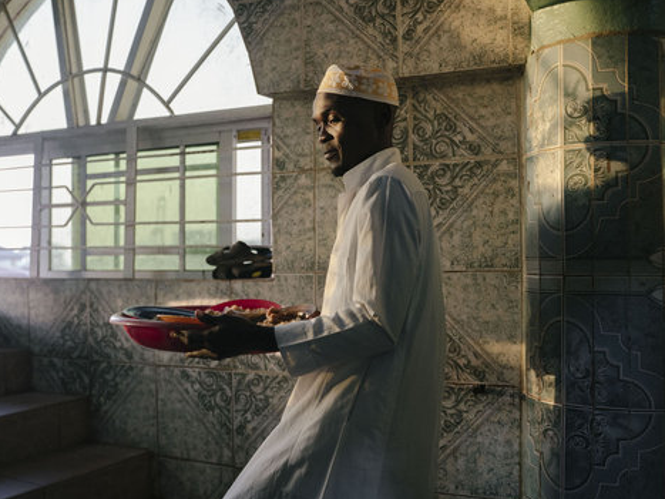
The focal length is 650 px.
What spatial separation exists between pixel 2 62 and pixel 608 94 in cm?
479

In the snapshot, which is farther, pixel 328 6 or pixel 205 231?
pixel 205 231

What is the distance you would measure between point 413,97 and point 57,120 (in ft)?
9.92

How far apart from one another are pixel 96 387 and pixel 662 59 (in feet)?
11.9

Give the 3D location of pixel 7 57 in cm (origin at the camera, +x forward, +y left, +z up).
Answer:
(520, 259, 153)

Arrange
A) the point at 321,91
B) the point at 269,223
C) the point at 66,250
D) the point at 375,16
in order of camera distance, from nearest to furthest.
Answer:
the point at 321,91, the point at 375,16, the point at 269,223, the point at 66,250

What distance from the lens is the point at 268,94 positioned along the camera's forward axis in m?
3.48

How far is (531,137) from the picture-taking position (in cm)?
257

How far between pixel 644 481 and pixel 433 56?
6.46 feet

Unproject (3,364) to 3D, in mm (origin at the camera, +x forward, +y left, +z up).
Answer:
(4313, 2157, -751)

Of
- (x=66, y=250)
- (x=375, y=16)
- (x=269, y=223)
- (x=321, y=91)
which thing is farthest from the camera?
(x=66, y=250)

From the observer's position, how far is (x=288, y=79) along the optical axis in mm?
3395

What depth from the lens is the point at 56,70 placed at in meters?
4.90

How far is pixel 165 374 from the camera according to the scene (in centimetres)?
390

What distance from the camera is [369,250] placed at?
1710 mm

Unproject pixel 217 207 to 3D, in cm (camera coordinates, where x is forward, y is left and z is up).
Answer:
(416, 74, 27)

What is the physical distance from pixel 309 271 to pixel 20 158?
294 centimetres

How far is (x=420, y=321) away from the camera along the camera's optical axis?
1.81 m

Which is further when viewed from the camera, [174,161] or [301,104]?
[174,161]

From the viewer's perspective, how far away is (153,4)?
14.6 ft

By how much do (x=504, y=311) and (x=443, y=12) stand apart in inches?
56.0

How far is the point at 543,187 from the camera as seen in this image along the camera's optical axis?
247 cm

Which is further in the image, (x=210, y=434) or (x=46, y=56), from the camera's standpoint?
(x=46, y=56)
